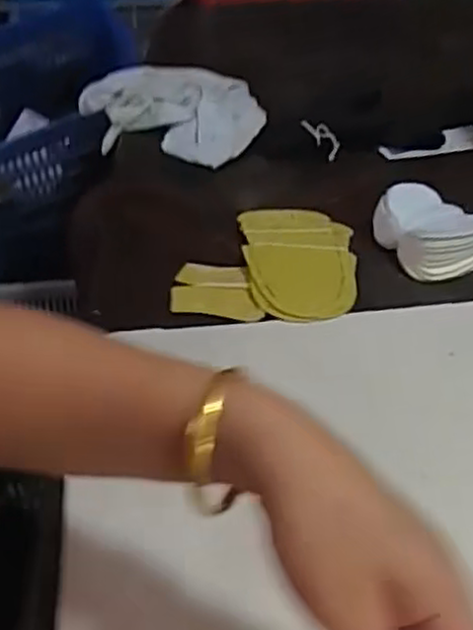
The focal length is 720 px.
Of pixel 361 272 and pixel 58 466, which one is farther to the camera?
pixel 361 272

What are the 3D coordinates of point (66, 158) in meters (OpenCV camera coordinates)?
(-0.373, -0.345, 1.559)

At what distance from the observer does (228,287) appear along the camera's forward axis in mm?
657

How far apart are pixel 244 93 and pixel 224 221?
331mm

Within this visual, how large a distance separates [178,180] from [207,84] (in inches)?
9.25

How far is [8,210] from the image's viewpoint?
1583mm

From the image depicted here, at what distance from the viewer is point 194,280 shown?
667 millimetres

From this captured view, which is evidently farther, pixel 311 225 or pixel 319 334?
pixel 311 225

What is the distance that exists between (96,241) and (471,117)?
542mm

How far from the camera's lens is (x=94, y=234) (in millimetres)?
766

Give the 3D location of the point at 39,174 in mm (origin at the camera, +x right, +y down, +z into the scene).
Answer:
(-442, -318, 1596)

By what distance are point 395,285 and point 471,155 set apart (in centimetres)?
32.9

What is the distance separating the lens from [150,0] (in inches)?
78.36

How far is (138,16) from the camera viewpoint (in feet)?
6.608

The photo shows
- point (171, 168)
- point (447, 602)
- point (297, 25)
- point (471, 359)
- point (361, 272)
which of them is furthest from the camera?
point (297, 25)

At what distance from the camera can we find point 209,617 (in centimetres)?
40.1

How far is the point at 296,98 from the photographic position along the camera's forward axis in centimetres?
117.0

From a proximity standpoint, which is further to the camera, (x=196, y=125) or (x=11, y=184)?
(x=11, y=184)

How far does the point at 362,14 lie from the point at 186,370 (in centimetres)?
135.5

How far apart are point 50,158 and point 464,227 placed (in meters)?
1.106

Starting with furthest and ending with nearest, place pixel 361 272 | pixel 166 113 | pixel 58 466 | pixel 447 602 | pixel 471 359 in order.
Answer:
pixel 166 113
pixel 361 272
pixel 471 359
pixel 58 466
pixel 447 602

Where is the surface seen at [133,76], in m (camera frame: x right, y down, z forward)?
(-0.150, -0.349, 1.036)

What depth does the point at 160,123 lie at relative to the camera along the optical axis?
94.8 centimetres
